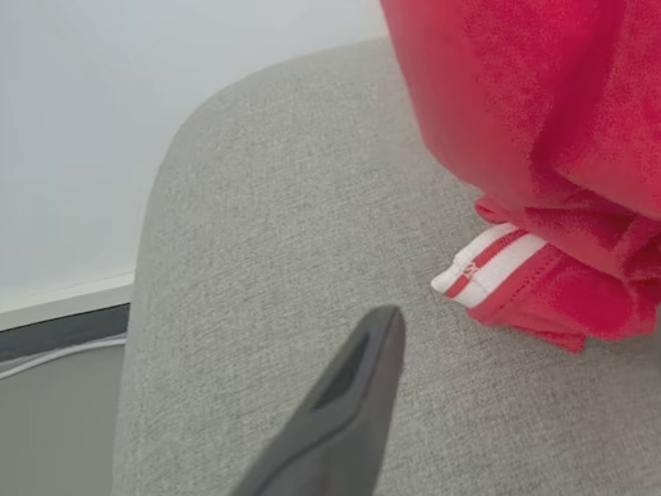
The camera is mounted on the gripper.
(1) What is the distance between the camera and point (342, 217)? Round it.
Solution: 26 centimeters
(2) If you measured from the camera, would point (241, 350) or point (460, 333) be closer?
Solution: Point (460, 333)
(3) Tell me if point (83, 63) is beyond 90 centimeters from the camera. Yes or no?
Solution: No
